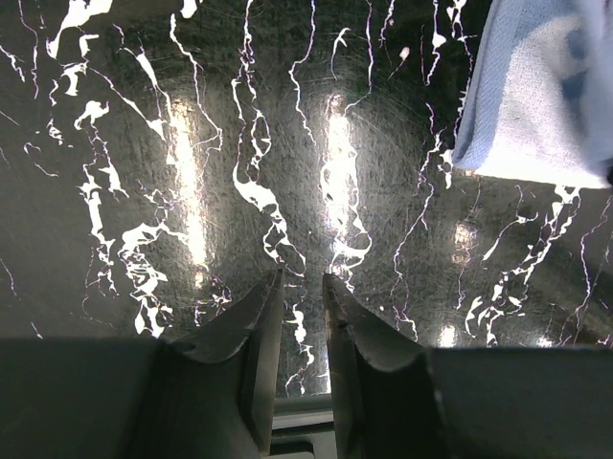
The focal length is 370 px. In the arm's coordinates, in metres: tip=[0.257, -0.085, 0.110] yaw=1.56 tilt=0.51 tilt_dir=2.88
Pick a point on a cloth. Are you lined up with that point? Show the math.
Cloth: at (537, 120)
Where the gripper would land: (283, 206)
Gap right in the image ≈ 0.157 m
Gap up in the image ≈ 0.057 m
Image right, in the arm's axes = (cos(yaw), sin(yaw)) = (cos(1.56), sin(1.56)) = (0.011, 1.000)
Image up, in the arm's axes = (-sin(yaw), cos(yaw)) = (-1.000, 0.011)
Move = gap right * image right + gap up * image up = 0.157 * (0.011, 1.000) + 0.057 * (-1.000, 0.011) = (-0.055, 0.158) m
New position = tip + move = (0.257, -0.085) + (-0.055, 0.158) = (0.202, 0.073) m
Distance to move = sqrt((-0.055)^2 + 0.158^2) = 0.167 m
Lined up (within 0.02 m)? 0.167 >= 0.02, so no
